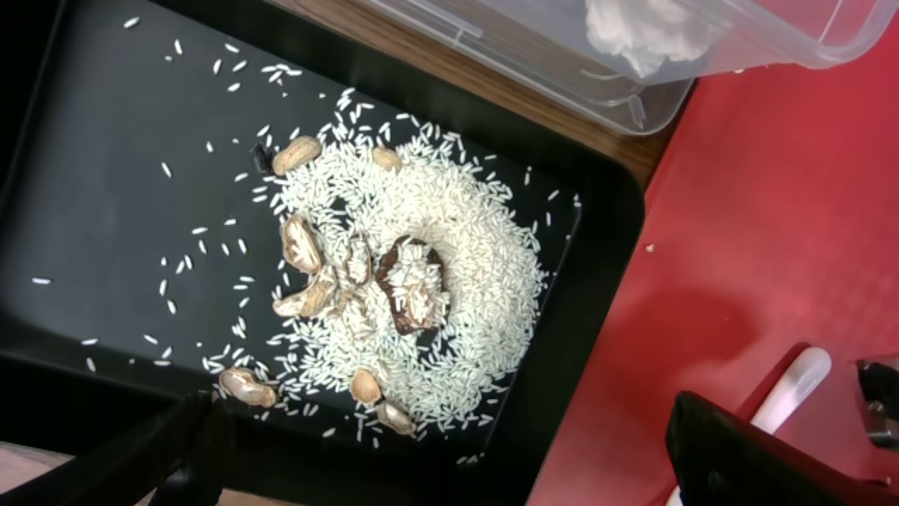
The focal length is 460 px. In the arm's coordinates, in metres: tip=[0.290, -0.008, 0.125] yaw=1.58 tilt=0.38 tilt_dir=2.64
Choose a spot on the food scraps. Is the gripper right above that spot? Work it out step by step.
Food scraps: at (401, 281)
Where the gripper would land: (401, 302)
Error right in the image ≈ -0.001 m
Error up in the image ≈ 0.009 m
Image right, in the arm's axes = (cos(yaw), sin(yaw)) = (cos(1.58), sin(1.58)) = (-0.009, 1.000)
Image up, in the arm's axes = (-sin(yaw), cos(yaw)) = (-1.000, -0.009)
Move = error right × image right + error up × image up = -0.001 × (-0.009, 1.000) + 0.009 × (-1.000, -0.009) = (-0.009, -0.001) m
New position = tip + move = (0.290, -0.008) + (-0.009, -0.001) = (0.281, -0.009) m
Distance to move = √((-0.009)² + (-0.001)²) = 0.009 m
Lined up (within 0.02 m)? 0.009 < 0.02, so yes
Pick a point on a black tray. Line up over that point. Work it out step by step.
Black tray: at (84, 167)
Where the gripper would land: (401, 302)
Error right in the image ≈ -0.131 m
Error up in the image ≈ 0.057 m
Image right, in the arm's axes = (cos(yaw), sin(yaw)) = (cos(1.58), sin(1.58)) = (-0.009, 1.000)
Image up, in the arm's axes = (-sin(yaw), cos(yaw)) = (-1.000, -0.009)
Move = error right × image right + error up × image up = -0.131 × (-0.009, 1.000) + 0.057 × (-1.000, -0.009) = (-0.056, -0.132) m
New position = tip + move = (0.290, -0.008) + (-0.056, -0.132) = (0.234, -0.140) m
Distance to move = √((-0.056)² + (-0.132)²) = 0.143 m
Lined up already (within 0.02 m)? 0.143 ≥ 0.02, so no
